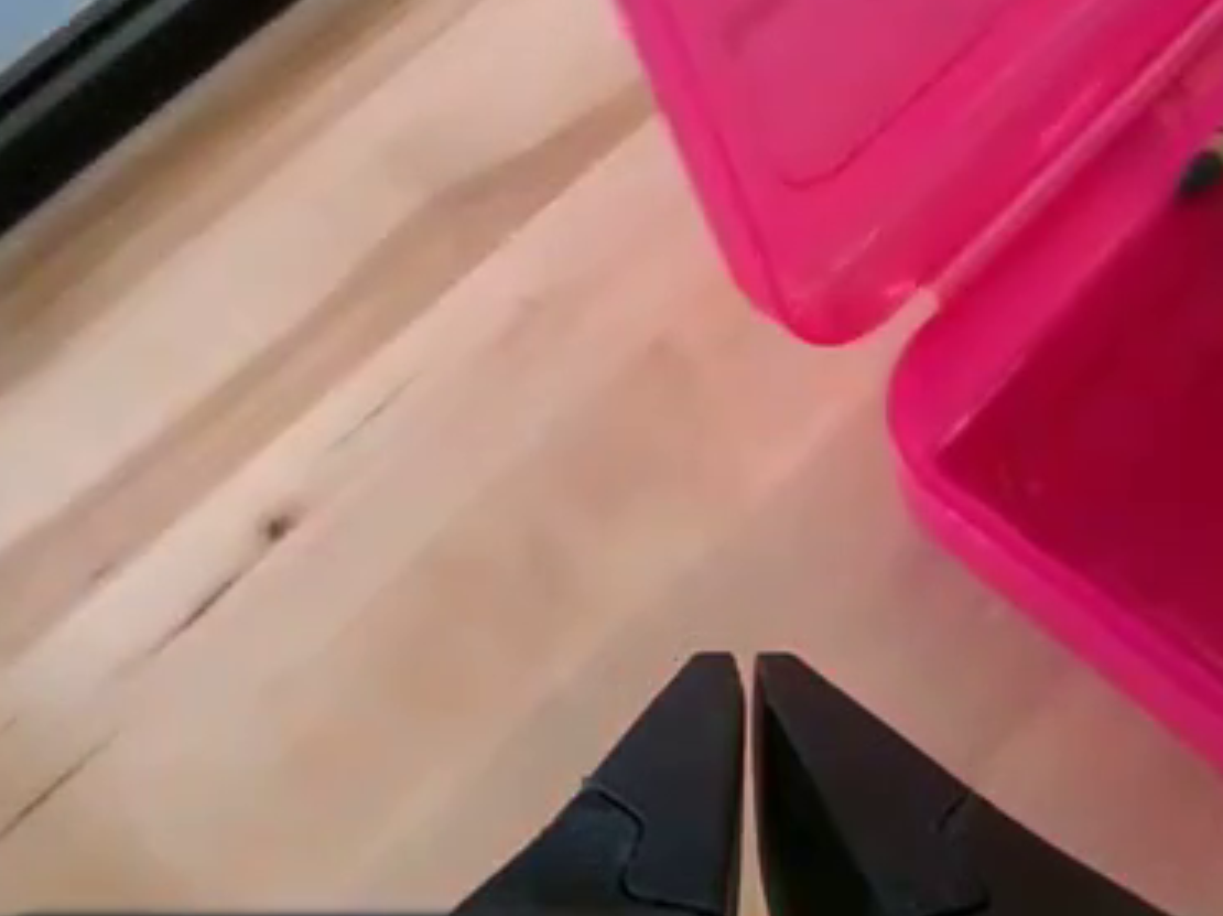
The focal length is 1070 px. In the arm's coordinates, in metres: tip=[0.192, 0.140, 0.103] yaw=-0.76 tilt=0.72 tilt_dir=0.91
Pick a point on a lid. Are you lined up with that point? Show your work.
Lid: pixel (890, 57)
Spot straight below the gripper: (758, 825)
Offset right in the picture ≈ 0.029 m
Offset up in the picture ≈ 0.132 m
Picture right, in the arm's axes = (cos(yaw), sin(yaw)) = (cos(-0.76), sin(-0.76)) = (0.725, -0.689)
Picture up, in the arm's axes = (-sin(yaw), cos(yaw)) = (0.689, 0.725)
Move = offset right × picture right + offset up × picture up = 0.029 × (0.725, -0.689) + 0.132 × (0.689, 0.725) = (0.112, 0.076) m
New position = tip + move = (0.192, 0.140) + (0.112, 0.076) = (0.304, 0.216) m
Length of the move = √(0.112² + 0.076²) = 0.135 m
Lined up (within 0.02 m)? 0.135 ≥ 0.02, so no
